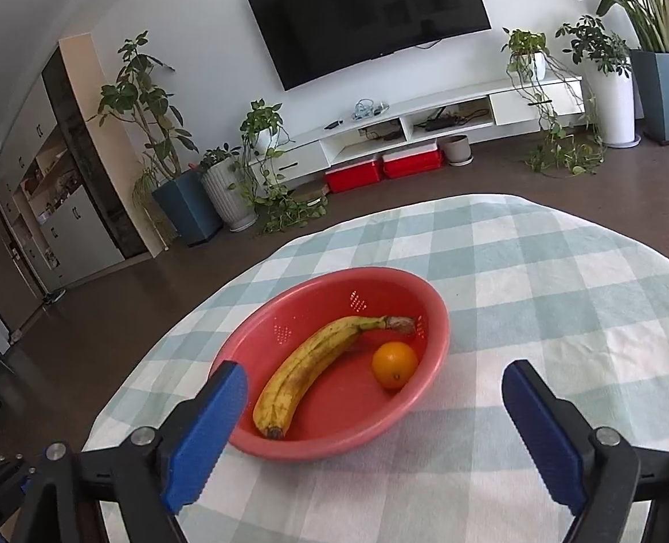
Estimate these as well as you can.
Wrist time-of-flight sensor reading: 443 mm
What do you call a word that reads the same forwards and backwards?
A palindrome

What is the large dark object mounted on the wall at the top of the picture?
It is a flat-screen television.

Let me know the depth of the surface at (122, 197). (Unit: feet)
Around 8.8 ft.

At what distance from the camera does the surface at (380, 142) appear? (Unit: feet)
About 6.6 ft from the camera.

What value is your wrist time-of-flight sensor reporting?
The wrist time-of-flight sensor reports 443 mm.

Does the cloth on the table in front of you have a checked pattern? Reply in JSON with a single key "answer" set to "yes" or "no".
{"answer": "yes"}

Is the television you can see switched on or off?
Switched off

The surface at (454, 296): more than 0.8 ft from the lens or not? Answer yes or no.
Yes

What is the distance between the surface at (122, 197) and the bowl located at (430, 294), measured point to point? (Unit: feet)
I get 10.5 ft.

